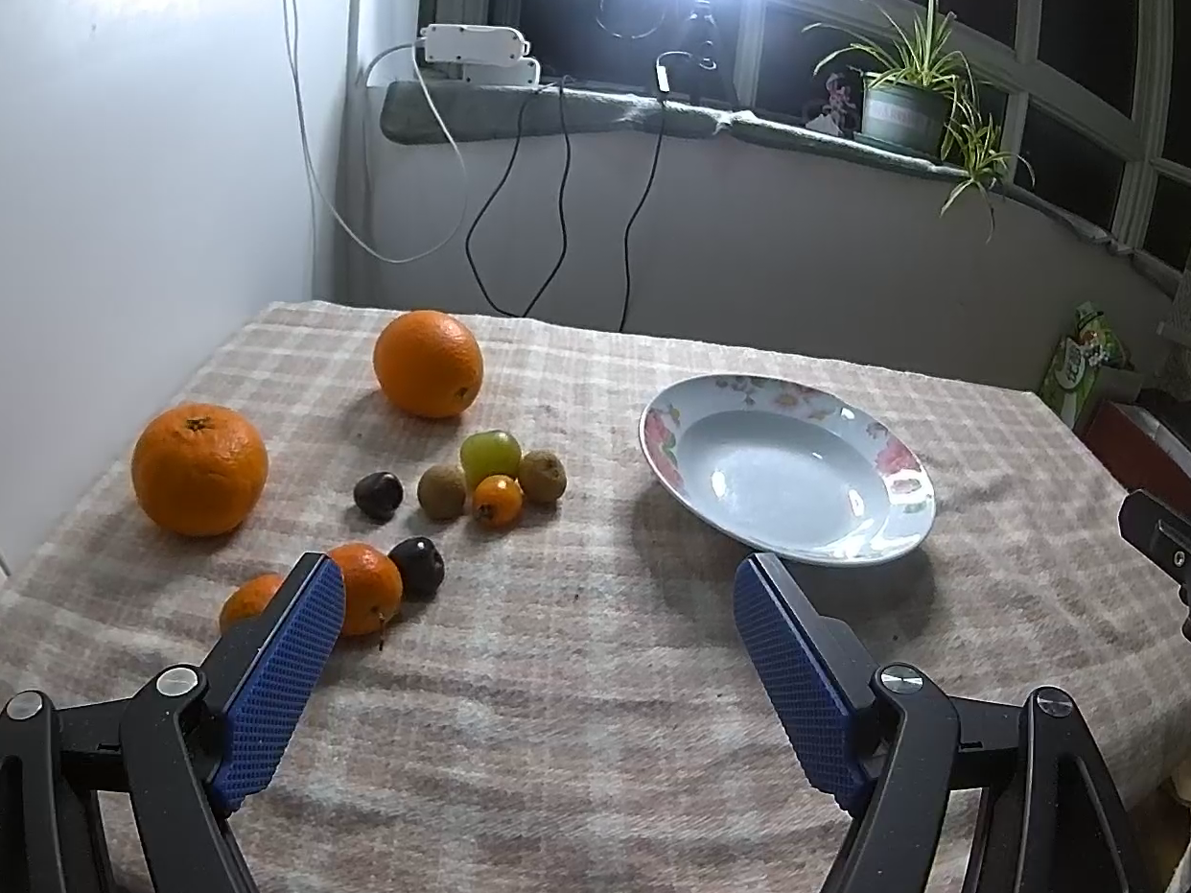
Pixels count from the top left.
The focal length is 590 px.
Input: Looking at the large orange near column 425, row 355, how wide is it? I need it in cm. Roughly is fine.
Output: 7 cm.
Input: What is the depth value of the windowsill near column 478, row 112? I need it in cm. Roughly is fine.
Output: 65 cm.
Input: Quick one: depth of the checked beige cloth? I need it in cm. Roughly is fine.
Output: 17 cm.
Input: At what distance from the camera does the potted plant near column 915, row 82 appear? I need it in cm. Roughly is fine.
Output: 62 cm.
